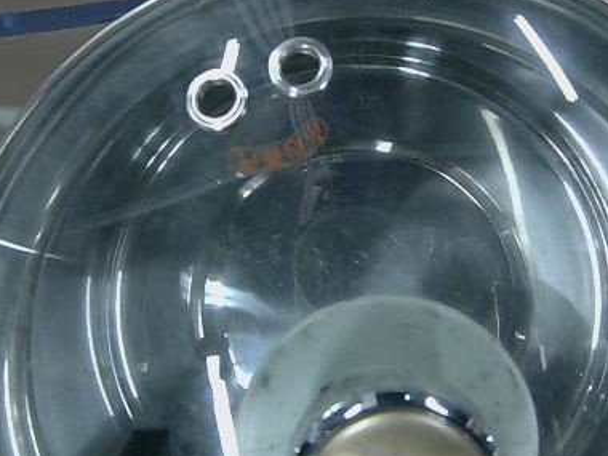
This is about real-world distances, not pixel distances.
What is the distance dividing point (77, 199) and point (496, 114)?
0.144 meters

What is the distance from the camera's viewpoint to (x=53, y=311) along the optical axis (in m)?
0.234

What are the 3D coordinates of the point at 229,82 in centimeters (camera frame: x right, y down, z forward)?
(-2.2, -4.3, 21.6)

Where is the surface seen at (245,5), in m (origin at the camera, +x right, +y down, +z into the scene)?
(-0.016, -0.060, 0.197)

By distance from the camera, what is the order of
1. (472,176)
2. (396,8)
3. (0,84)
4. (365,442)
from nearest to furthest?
(365,442), (396,8), (472,176), (0,84)

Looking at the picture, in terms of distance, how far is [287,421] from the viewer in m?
0.165

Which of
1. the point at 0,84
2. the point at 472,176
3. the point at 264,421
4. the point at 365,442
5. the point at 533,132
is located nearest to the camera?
the point at 365,442

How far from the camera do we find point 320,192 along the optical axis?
0.292 metres

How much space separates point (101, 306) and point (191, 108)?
0.278 ft

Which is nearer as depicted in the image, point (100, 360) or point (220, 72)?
point (220, 72)

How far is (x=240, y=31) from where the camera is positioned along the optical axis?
0.204m

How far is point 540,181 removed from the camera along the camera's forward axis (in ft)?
0.876

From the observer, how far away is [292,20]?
20.4 cm

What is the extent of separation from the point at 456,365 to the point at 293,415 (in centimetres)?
3.7

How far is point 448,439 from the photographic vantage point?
5.72 inches

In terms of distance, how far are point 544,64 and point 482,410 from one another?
0.101m

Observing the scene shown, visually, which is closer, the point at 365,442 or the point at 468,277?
the point at 365,442

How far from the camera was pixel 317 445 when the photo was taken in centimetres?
14.9

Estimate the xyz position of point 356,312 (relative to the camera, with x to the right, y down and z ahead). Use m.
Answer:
(0.012, 0.019, 0.170)

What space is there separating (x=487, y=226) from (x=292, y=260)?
0.078m

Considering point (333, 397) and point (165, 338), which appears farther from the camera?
point (165, 338)

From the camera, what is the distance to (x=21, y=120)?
20.1cm
